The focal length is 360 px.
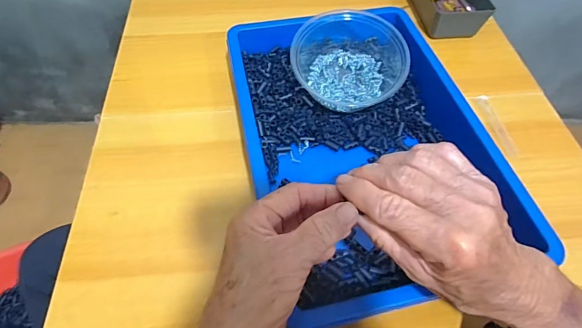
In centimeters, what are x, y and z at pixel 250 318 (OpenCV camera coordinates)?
(-2.2, 8.5, 20.4)

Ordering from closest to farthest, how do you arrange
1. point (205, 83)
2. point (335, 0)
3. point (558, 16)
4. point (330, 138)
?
point (330, 138), point (205, 83), point (335, 0), point (558, 16)

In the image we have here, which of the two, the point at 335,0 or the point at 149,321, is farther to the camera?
the point at 335,0

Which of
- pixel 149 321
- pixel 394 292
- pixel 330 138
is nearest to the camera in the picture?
pixel 394 292

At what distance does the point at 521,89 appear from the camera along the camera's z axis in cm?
52.3

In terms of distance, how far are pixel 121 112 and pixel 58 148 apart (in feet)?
2.441

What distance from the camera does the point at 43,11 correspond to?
0.703m

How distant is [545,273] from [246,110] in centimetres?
29.3

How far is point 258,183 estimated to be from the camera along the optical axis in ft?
1.160

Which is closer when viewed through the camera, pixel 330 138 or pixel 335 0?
pixel 330 138

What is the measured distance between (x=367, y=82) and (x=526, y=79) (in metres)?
0.254

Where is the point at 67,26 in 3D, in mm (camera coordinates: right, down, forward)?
(-474, -292, 753)

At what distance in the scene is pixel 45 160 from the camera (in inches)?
39.79

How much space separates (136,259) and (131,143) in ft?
0.456

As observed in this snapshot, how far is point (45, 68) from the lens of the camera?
846 mm

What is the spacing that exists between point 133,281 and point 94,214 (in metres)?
0.087

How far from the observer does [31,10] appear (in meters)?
0.693

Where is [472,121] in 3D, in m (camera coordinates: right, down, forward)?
(0.195, -0.046, 0.386)

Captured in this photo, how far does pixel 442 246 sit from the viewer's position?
0.683 feet

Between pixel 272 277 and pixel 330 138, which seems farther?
pixel 330 138

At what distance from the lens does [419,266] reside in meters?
0.238

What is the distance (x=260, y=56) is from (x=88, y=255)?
30.6 centimetres

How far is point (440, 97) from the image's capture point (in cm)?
42.3
